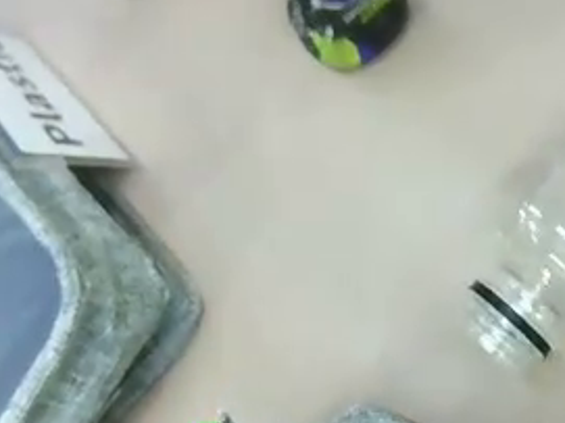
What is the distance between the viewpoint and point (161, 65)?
39.0cm

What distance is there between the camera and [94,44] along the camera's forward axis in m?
0.41

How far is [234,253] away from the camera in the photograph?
13.99 inches

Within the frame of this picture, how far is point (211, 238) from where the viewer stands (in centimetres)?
36.0

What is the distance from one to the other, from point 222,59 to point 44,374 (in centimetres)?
18.6

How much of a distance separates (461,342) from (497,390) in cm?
2.6

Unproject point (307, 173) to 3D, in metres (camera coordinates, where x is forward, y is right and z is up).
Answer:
(0.353, 0.011, 0.018)

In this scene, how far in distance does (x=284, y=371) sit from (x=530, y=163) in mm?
145

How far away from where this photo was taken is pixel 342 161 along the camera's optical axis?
35.0 centimetres

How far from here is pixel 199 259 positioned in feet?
1.18

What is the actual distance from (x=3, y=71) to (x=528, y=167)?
0.26 meters

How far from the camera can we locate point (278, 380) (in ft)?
1.10

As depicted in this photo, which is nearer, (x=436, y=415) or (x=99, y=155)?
(x=436, y=415)

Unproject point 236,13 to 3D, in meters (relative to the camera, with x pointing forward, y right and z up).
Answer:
(0.384, -0.026, 0.102)

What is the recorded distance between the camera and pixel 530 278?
26.1cm

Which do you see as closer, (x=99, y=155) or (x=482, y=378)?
(x=482, y=378)

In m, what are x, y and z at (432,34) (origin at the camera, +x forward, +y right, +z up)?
(0.351, 0.070, 0.086)

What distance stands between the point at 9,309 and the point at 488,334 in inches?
9.60

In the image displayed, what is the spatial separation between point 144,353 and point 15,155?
10.9cm

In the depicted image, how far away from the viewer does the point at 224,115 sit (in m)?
0.37
